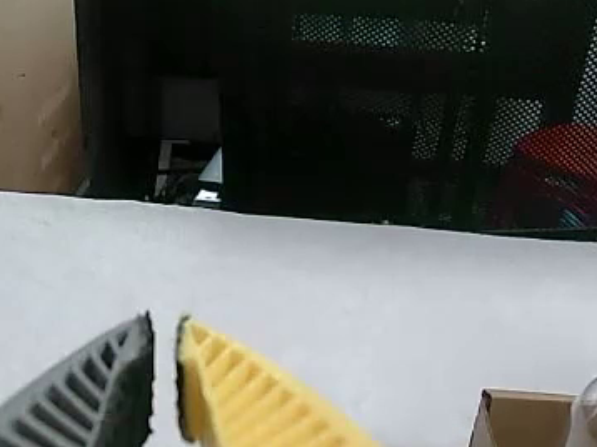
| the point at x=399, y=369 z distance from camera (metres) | 0.370 |
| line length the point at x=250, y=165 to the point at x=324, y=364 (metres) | 0.365 |
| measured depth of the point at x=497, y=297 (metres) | 0.428 |
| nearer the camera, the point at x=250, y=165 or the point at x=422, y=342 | point at x=422, y=342 |
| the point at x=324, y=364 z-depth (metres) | 0.362 |
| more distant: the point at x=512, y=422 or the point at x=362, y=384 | point at x=362, y=384 |
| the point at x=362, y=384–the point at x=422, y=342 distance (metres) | 0.047 |
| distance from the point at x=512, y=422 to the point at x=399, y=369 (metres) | 0.083 |
